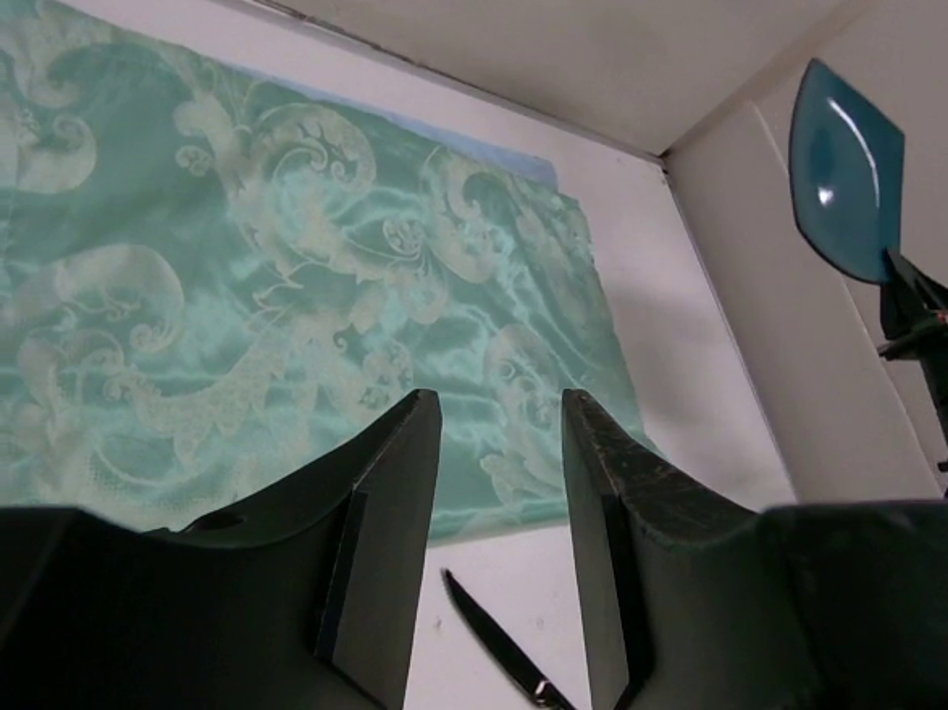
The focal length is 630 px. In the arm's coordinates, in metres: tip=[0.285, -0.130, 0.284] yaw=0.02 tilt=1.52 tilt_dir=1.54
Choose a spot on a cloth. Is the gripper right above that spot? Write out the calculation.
Cloth: pixel (243, 262)
Going straight down, the gripper lands at: (184, 600)
Offset right in the picture ≈ -0.025 m (as if seen from straight overhead; perspective puts the point's pixel right of the landing spot)
Offset up in the picture ≈ 0.210 m
Picture right, in the arm's axes = (cos(yaw), sin(yaw)) = (cos(0.02), sin(0.02)) = (1.000, 0.020)
Picture up, in the arm's axes = (-sin(yaw), cos(yaw)) = (-0.020, 1.000)
Move = offset right × picture right + offset up × picture up = -0.025 × (1.000, 0.020) + 0.210 × (-0.020, 1.000) = (-0.029, 0.209) m
Target = tip + move = (0.285, -0.130) + (-0.029, 0.209) = (0.256, 0.079) m
Distance to move = √((-0.029)² + 0.209²) = 0.211 m
Lined up (within 0.02 m)? 0.211 ≥ 0.02, so no
